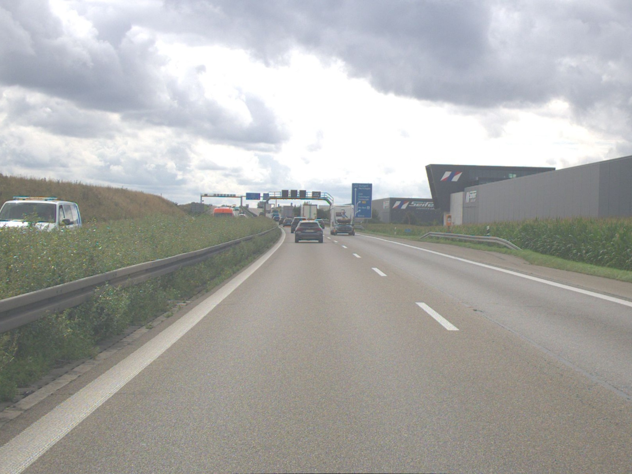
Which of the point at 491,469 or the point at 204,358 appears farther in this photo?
the point at 204,358

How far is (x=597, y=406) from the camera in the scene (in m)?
11.3

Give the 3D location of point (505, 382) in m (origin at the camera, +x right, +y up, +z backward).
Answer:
(1.81, -1.38, -12.92)

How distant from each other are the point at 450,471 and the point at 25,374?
510 centimetres

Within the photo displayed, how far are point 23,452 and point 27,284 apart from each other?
4.84 metres

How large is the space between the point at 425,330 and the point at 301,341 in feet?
7.79

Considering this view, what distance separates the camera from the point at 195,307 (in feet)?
76.6

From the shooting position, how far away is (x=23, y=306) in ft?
40.5

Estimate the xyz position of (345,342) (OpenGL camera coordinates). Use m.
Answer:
(0.36, -1.31, -16.89)

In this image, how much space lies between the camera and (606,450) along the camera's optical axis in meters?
9.07

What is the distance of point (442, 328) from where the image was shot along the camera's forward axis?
754 inches

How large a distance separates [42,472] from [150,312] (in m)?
11.8

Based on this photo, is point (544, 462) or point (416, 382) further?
point (416, 382)

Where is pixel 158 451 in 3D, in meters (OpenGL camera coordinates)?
(-1.04, -1.40, -8.90)

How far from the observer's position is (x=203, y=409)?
10990 millimetres

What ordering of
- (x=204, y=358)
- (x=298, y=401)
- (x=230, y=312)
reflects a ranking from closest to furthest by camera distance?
(x=298, y=401) → (x=204, y=358) → (x=230, y=312)

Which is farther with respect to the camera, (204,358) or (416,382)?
(204,358)

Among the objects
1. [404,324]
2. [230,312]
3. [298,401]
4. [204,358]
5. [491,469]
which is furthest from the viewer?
[230,312]

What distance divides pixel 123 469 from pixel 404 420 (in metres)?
2.71

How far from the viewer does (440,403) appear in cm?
1134

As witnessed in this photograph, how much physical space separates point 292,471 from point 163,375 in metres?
5.26

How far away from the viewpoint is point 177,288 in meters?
26.0

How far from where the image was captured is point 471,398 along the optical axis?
11705 millimetres
